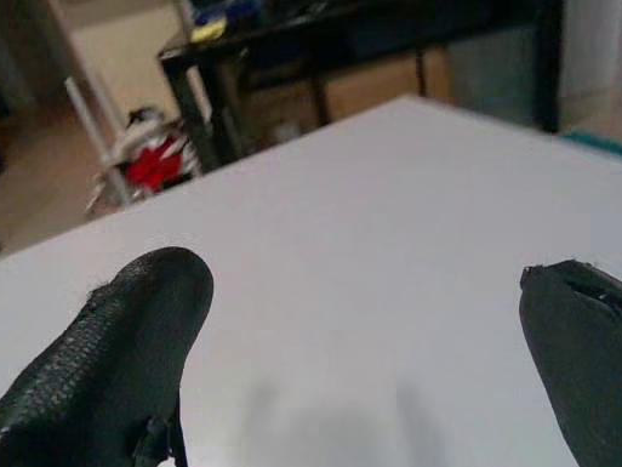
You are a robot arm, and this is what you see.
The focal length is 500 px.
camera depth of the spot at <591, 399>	7.6 centimeters
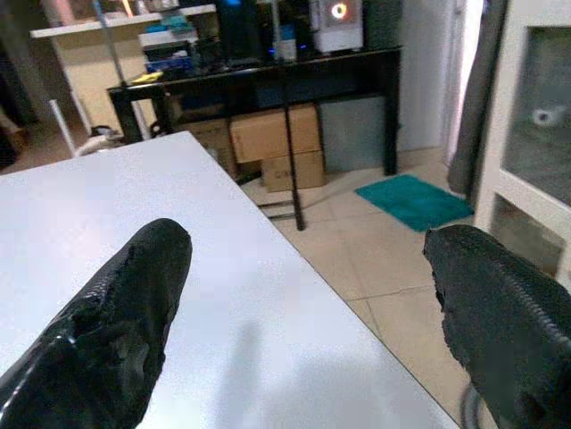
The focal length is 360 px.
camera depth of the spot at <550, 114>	71.4 centimeters
